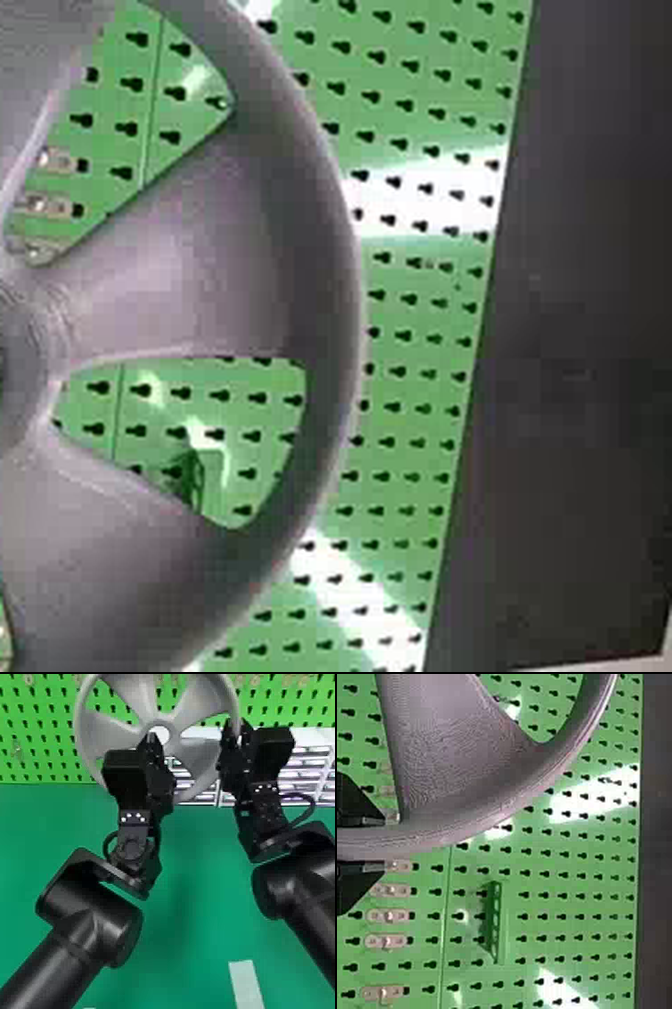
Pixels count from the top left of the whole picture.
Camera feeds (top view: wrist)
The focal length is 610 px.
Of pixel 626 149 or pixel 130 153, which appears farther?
pixel 626 149

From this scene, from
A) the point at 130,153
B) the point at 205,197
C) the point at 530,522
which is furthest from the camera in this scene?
the point at 530,522

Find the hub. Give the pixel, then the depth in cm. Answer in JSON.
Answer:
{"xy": [29, 329], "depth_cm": 17.3}

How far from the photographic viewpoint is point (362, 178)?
79.9cm

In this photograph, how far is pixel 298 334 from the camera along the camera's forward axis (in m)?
0.234

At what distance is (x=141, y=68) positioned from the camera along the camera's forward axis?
64.9cm

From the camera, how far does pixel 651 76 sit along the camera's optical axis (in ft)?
3.461

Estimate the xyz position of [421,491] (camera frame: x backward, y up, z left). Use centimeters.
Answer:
(-88.8, -22.1, -11.7)

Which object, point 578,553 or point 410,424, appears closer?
point 410,424

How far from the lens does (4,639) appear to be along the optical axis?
2.129 ft

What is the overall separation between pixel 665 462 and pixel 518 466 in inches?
12.85

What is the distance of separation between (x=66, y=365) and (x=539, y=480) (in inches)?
39.93

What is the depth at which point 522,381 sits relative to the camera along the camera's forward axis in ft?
3.392

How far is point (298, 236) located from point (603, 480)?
1.080 m

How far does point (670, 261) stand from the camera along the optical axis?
3.717 feet

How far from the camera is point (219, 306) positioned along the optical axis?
224mm

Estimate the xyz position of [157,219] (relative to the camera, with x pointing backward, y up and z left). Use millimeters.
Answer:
(-205, 41, 62)

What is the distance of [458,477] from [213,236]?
2.834ft
